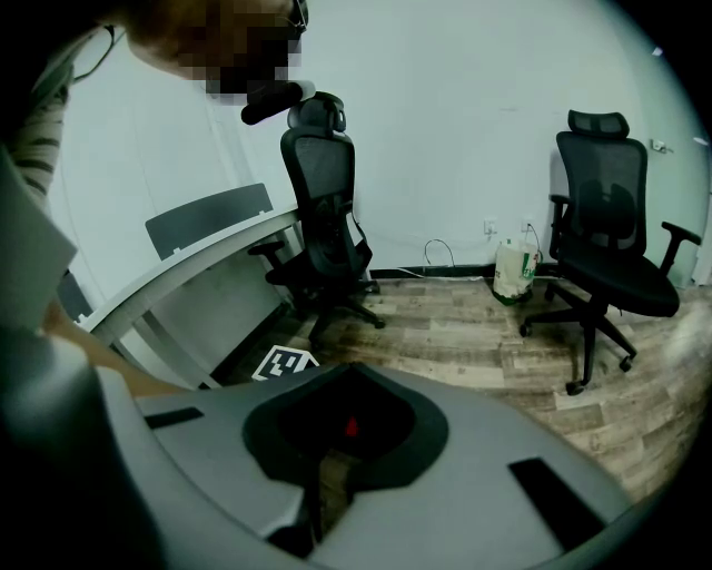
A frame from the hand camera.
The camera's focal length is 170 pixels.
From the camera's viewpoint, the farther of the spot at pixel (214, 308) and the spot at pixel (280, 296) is the spot at pixel (280, 296).
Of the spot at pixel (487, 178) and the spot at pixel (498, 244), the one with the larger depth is the spot at pixel (498, 244).
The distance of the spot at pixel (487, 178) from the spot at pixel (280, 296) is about 64.4 inches.
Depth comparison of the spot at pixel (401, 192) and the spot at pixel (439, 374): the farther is the spot at pixel (401, 192).
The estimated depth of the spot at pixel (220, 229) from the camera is 31.2 inches.
